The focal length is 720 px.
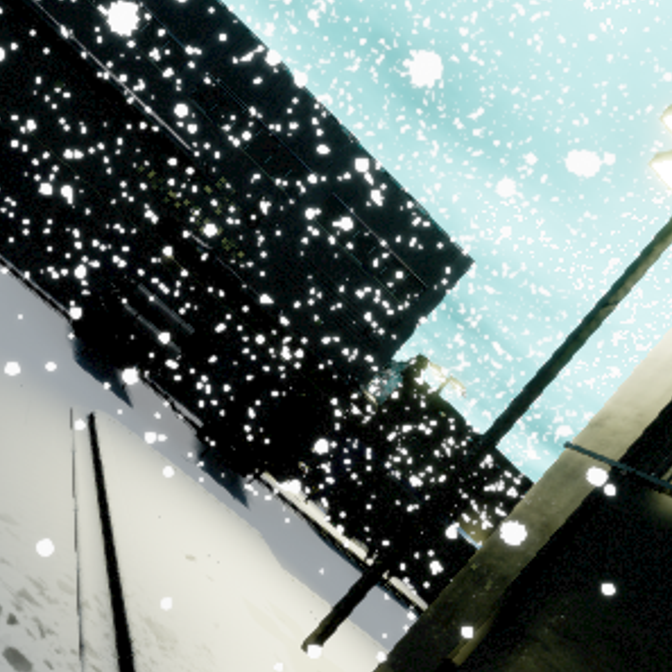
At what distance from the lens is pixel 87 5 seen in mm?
30638

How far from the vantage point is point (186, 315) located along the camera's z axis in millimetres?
33991

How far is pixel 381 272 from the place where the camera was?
123 ft

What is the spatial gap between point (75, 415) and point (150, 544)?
17.9ft

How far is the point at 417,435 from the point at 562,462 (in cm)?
4053

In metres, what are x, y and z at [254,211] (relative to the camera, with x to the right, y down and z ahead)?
(-4.11, -5.85, 34.34)

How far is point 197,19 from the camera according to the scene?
106 feet

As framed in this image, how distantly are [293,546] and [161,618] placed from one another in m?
15.4

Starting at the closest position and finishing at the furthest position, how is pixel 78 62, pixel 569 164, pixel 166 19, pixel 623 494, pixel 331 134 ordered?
pixel 569 164 → pixel 623 494 → pixel 78 62 → pixel 166 19 → pixel 331 134

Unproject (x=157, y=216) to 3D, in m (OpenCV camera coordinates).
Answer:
(-8.47, -5.56, 32.90)

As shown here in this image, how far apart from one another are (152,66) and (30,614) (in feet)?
99.9

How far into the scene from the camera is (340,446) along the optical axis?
4935cm

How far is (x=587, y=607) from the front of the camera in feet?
30.8

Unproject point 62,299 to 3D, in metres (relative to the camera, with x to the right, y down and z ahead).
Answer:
(-12.85, -1.71, 32.03)

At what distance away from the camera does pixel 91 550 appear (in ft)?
26.5

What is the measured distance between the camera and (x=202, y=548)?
11626mm

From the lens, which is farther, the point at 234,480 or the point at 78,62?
the point at 78,62

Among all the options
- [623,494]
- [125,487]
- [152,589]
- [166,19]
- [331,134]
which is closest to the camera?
[152,589]

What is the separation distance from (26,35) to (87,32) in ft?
8.60

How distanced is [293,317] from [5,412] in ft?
84.2

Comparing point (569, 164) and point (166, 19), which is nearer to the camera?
point (569, 164)

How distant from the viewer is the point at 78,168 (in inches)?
1233

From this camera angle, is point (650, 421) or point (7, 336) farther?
point (7, 336)
